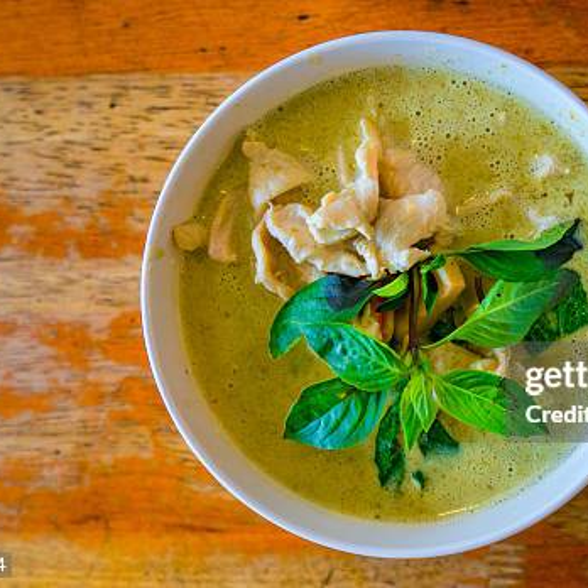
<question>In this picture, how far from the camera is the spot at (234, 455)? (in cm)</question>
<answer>48.7 cm</answer>
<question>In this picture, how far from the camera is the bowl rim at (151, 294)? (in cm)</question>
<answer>47.2 cm</answer>
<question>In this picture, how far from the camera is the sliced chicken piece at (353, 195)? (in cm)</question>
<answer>47.1 cm</answer>
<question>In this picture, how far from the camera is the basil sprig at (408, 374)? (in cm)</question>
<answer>46.2 cm</answer>
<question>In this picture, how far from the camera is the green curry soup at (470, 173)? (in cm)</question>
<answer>48.1 cm</answer>
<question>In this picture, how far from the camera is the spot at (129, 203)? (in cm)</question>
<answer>52.2 cm</answer>
